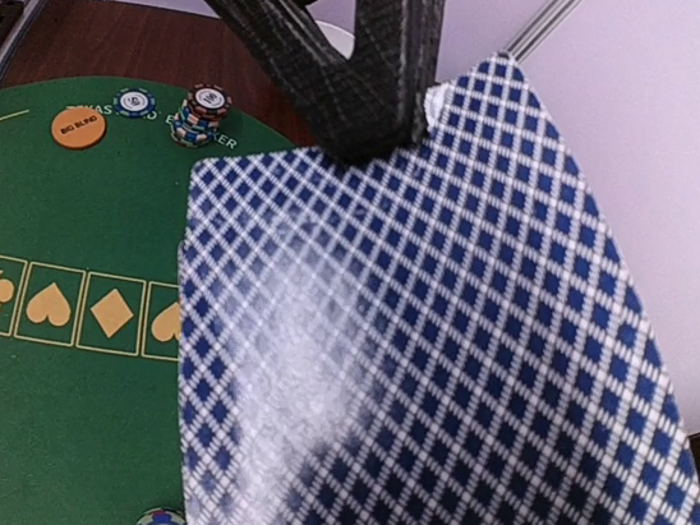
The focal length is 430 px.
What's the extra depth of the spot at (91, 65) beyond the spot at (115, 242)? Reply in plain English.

From the camera, the spot at (91, 65) is more distant than the spot at (115, 242) by 63 millimeters.

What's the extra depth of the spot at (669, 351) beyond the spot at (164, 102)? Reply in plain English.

From the camera, the spot at (669, 351) is more distant than the spot at (164, 102) by 67 millimeters.

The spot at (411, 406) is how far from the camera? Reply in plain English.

From the lens, the spot at (411, 406) is about 54 millimeters away.

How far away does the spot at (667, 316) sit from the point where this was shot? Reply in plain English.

Measured from the camera, the spot at (667, 316) is 445 millimeters away.

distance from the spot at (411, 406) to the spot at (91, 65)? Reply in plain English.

The real-world distance between the spot at (411, 406) and the spot at (91, 65) is approximately 452 millimeters.

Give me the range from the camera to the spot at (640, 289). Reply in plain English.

From where the picture was taken, the spot at (640, 289) is about 482 millimeters away.

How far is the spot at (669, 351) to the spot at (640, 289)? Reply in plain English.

The straight-line distance between the spot at (669, 351) and the spot at (640, 289) is 93 millimeters.

